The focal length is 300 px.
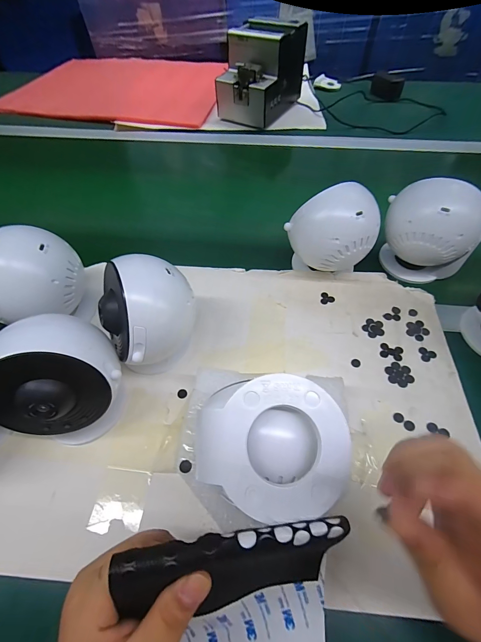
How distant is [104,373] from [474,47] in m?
1.26

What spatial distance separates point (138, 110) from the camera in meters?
0.82

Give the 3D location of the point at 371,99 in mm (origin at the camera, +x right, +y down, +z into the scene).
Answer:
(320, -540, 742)

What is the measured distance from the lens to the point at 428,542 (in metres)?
0.14

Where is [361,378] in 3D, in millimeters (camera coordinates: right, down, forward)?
(135, 64, 338)

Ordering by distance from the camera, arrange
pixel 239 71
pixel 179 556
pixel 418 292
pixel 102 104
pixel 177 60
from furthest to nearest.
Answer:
1. pixel 177 60
2. pixel 102 104
3. pixel 239 71
4. pixel 418 292
5. pixel 179 556

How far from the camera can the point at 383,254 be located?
453mm

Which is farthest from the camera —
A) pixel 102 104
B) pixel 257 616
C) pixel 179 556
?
pixel 102 104

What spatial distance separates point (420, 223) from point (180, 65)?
96.4cm

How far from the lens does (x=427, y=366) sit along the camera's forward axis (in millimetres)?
344

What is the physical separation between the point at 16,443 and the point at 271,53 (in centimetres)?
78.2

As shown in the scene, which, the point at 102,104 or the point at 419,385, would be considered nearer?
the point at 419,385

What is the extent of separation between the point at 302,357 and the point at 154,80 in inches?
39.01

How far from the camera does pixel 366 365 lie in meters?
0.35

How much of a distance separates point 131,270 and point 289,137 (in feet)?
1.97

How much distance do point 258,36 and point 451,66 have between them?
67.0 cm

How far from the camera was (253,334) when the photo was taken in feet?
1.23

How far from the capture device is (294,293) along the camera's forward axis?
0.41 metres

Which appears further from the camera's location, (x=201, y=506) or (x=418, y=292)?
(x=418, y=292)

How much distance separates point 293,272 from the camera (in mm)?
424

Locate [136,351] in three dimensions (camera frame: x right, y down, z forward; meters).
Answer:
(-0.092, 0.027, 0.269)

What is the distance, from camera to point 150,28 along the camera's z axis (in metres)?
0.87

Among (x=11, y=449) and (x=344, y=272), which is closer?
(x=11, y=449)
